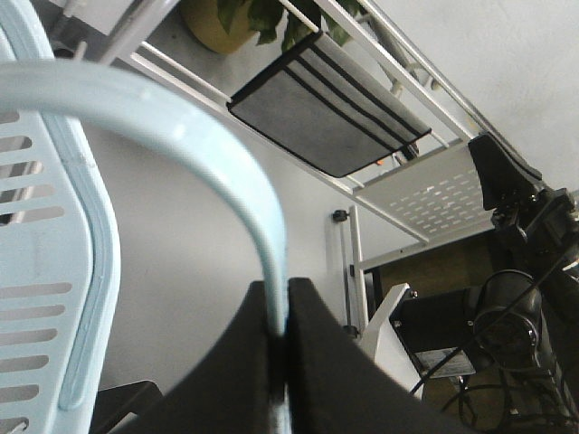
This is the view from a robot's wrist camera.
**Question:** What's farther from the viewpoint: point (34, 262) or point (182, 288)?
a. point (182, 288) b. point (34, 262)
**Answer:** a

**Question:** Length of the straight line joining point (464, 170) and point (452, 207)?
a. 0.180 m b. 0.362 m c. 0.728 m
**Answer:** a

**Question:** Please tell me the depth of point (464, 170) as seen from the camera.
a. 1.176 m b. 2.245 m c. 4.286 m
**Answer:** a

**Question:** What is the depth value of point (488, 29)?
a. 2.169 m b. 0.812 m c. 1.327 m
**Answer:** b

